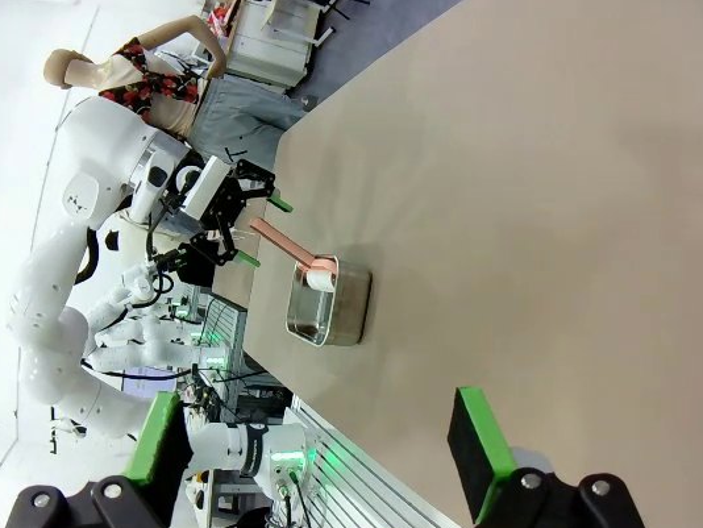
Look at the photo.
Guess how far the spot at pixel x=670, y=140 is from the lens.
28.0 centimeters.
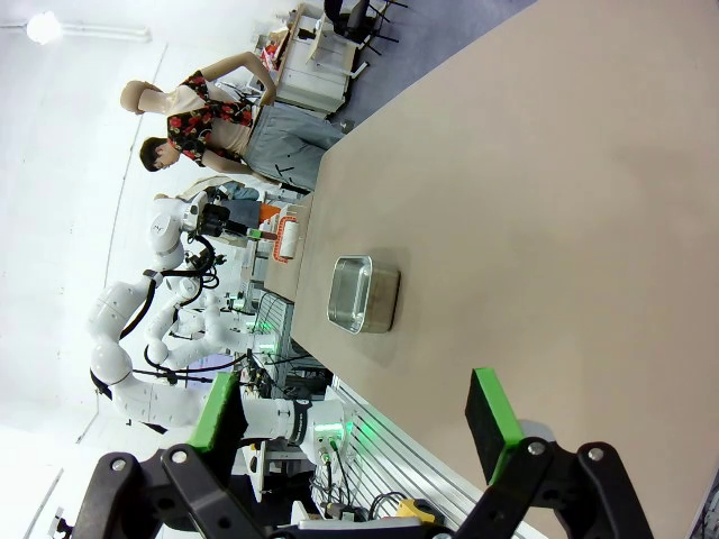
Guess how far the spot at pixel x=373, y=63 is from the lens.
351.4 centimeters.
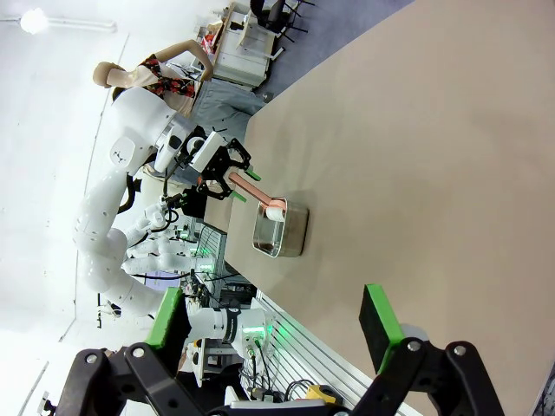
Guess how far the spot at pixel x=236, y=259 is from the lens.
108.9 centimeters.
